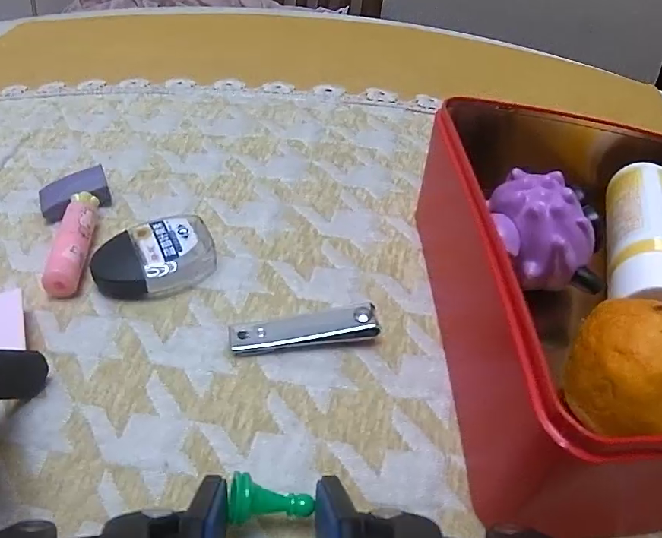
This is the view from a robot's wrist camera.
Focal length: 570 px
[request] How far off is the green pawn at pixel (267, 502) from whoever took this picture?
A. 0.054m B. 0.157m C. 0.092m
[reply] B
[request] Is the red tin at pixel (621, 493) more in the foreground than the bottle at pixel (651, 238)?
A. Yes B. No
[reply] A
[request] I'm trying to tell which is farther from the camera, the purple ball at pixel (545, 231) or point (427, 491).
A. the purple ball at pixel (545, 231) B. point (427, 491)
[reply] A
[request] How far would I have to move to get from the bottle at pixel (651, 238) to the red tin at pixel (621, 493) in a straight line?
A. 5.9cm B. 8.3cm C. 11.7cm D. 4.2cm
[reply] C
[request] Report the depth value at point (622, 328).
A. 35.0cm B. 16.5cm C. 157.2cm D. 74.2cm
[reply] B
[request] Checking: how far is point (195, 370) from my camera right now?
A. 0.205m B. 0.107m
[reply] A
